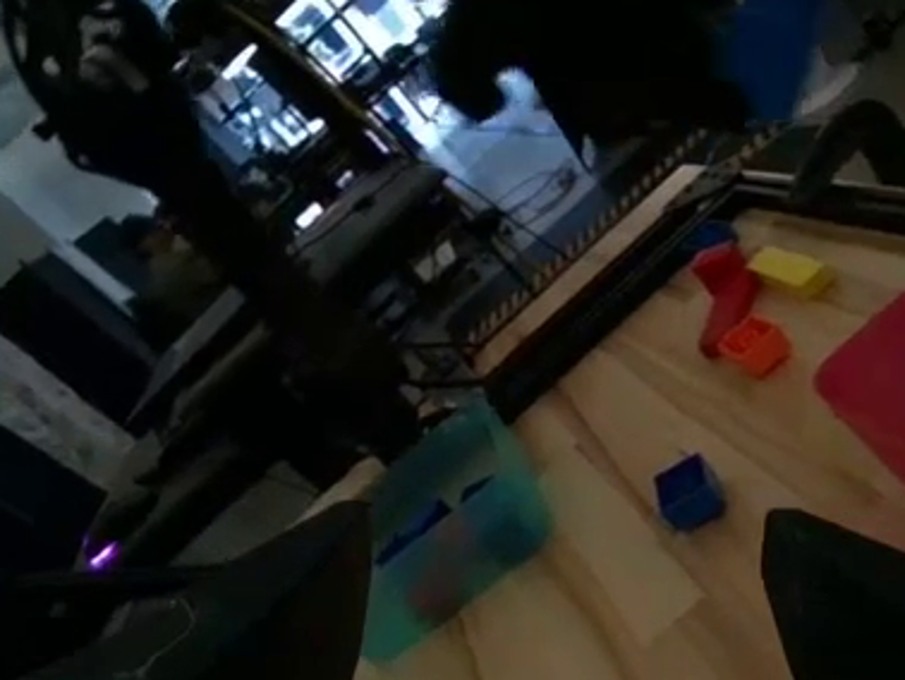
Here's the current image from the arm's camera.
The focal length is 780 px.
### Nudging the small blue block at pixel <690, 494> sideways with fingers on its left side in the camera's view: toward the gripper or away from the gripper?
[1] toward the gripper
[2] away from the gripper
2

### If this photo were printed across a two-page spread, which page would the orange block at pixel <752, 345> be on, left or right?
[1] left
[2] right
2

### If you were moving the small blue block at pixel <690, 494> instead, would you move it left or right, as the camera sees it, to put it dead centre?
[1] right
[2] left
2

